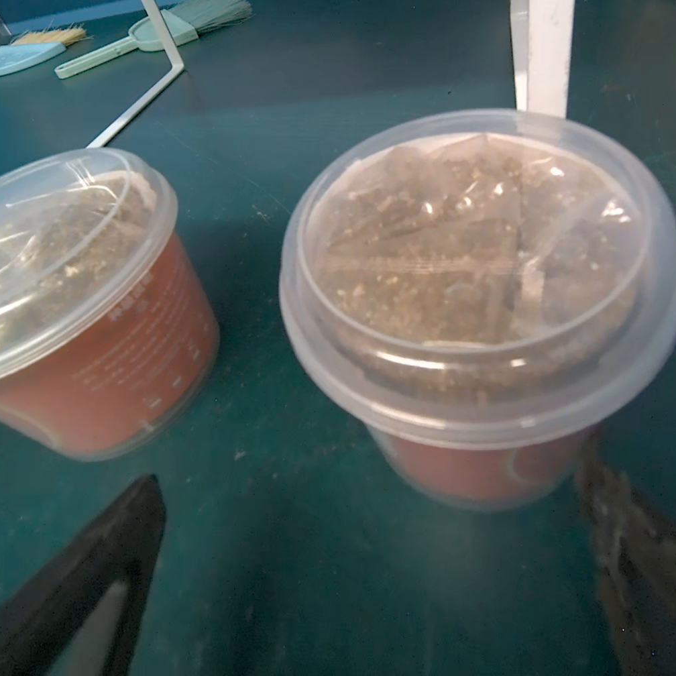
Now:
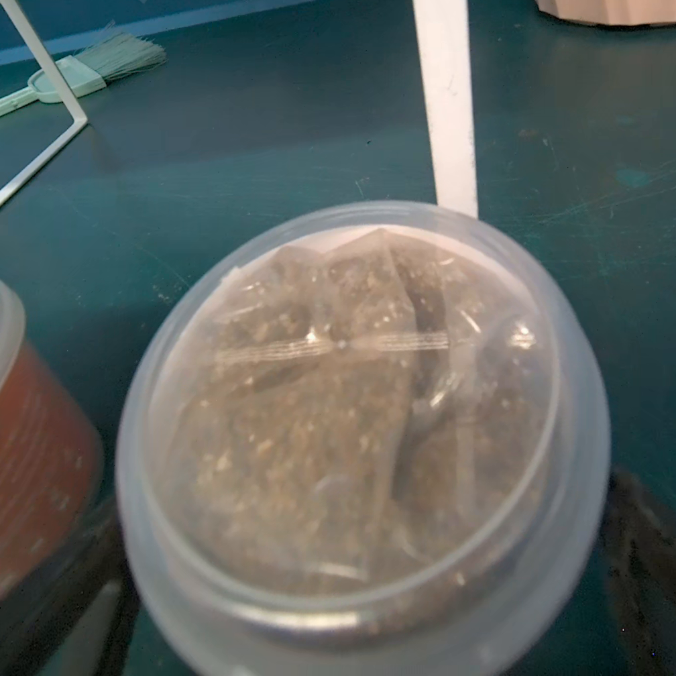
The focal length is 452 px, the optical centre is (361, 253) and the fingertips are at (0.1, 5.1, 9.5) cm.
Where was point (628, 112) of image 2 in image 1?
out of view
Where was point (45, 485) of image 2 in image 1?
[185, 335]
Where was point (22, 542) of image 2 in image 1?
[168, 375]
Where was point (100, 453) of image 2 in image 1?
[216, 326]
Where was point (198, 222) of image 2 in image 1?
[289, 156]
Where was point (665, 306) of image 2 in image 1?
out of view
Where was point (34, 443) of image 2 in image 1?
[180, 298]
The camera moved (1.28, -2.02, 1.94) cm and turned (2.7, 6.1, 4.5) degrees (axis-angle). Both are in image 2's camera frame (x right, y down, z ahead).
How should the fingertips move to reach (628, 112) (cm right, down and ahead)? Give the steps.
Match in image 1: out of view, so can't triangulate
Depth by eye: about 23.4 cm
Right of the camera: about 13.8 cm
Down from the camera: about -6.8 cm
From the fingertips = (right, down, depth) - fingertips = (13.8, -6.8, 23.4) - (0.1, 5.1, 9.5) = (13.7, -11.9, 13.9) cm
Between the fingers? no
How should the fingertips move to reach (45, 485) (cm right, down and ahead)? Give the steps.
Match in image 1: (185, 335)
Lens distortion: small, but non-square pixels can throw off triangulation
Depth by eye: about 11.6 cm
Right of the camera: about -8.2 cm
Down from the camera: about 5.6 cm
From the fingertips = (right, down, depth) - fingertips = (-8.2, 5.6, 11.6) - (0.1, 5.1, 9.5) = (-8.3, 0.5, 2.1) cm
Between the fingers? no
